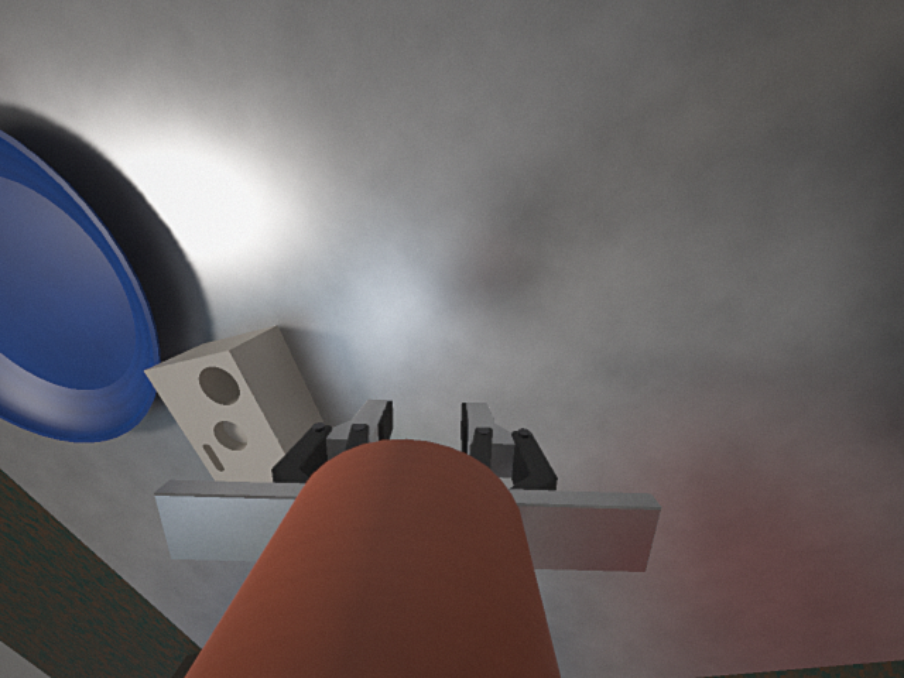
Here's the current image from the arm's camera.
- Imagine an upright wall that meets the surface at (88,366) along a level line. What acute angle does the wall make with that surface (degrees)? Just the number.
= 90
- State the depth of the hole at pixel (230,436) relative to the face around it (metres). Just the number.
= 0.009
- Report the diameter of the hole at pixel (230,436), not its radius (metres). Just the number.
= 0.026
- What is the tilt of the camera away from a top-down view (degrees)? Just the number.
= 23
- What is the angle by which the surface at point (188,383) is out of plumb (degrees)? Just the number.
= 90
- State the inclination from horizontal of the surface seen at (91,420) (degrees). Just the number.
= 28
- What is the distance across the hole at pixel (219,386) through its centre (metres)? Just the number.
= 0.029
